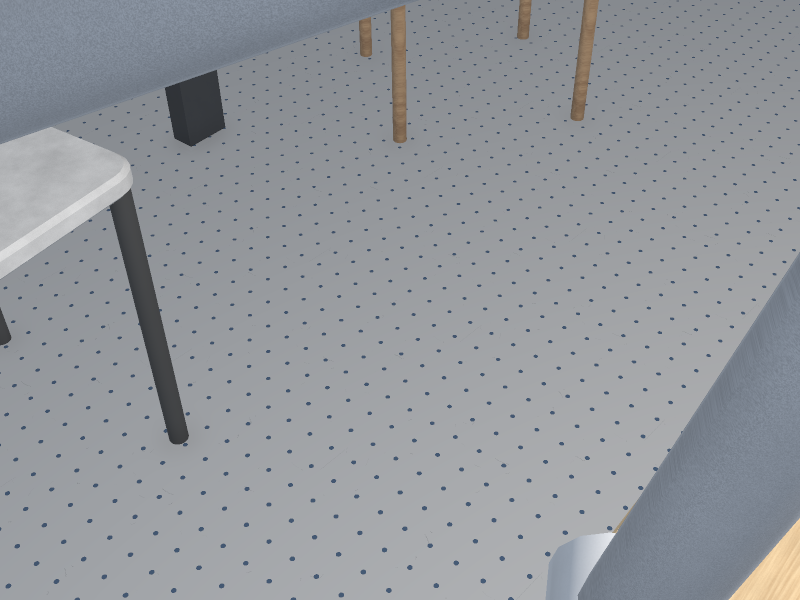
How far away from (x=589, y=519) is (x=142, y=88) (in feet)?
3.766

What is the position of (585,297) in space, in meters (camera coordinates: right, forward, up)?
(0.308, 1.619, 0.004)

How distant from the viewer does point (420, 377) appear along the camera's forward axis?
148.5 centimetres

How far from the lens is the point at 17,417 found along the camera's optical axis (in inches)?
56.43

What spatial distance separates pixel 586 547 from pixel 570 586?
0.018 meters

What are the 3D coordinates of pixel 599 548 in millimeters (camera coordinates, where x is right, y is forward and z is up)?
(80, 390, -99)

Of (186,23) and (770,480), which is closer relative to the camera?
(186,23)

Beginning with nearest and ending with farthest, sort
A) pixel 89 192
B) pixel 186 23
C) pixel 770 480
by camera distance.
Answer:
pixel 186 23 < pixel 770 480 < pixel 89 192

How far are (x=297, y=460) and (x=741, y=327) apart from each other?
73.9 centimetres

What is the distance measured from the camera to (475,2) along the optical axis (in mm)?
2474

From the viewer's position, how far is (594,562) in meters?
0.386

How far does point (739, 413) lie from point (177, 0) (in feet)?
0.615

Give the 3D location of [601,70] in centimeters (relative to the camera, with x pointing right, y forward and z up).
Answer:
(45.4, 220.0, 51.8)

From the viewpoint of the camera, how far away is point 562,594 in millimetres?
386

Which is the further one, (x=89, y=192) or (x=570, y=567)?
(x=89, y=192)

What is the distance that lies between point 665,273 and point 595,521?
543mm

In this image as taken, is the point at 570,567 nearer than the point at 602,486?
Yes

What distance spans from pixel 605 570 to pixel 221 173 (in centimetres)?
164.7

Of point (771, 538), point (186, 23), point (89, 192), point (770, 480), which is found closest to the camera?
point (186, 23)

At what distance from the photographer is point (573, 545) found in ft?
1.310

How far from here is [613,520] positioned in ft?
4.213

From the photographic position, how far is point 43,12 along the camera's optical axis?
0.721ft

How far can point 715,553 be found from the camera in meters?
0.308
